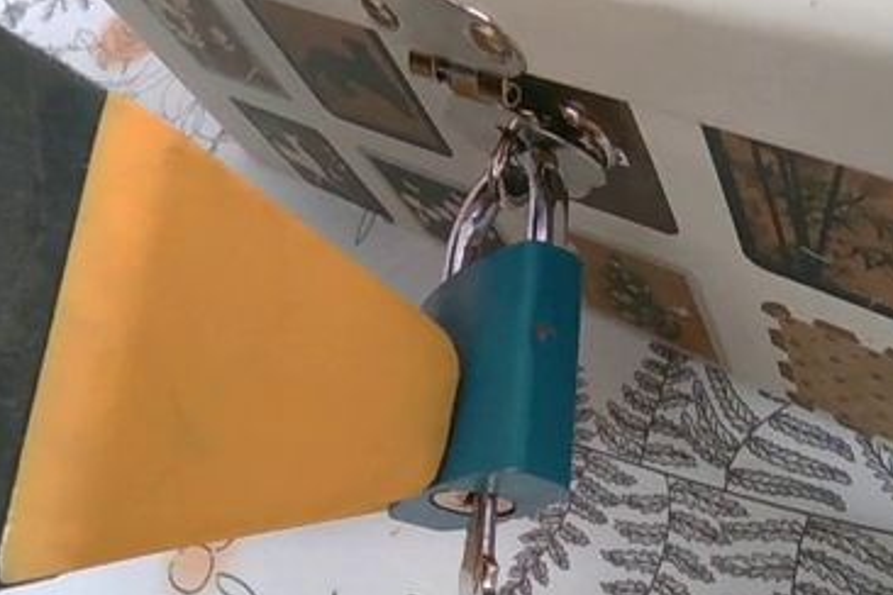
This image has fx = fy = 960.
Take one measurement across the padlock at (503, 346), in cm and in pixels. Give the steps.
Physical span ≈ 3.7 cm
Edges: (480, 496), (535, 144)
Apparent span = √((535 − 480)² + (496 − 144)²) = 356 px
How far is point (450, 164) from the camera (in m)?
0.129
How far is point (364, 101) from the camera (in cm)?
12.7
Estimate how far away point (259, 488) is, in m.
0.075
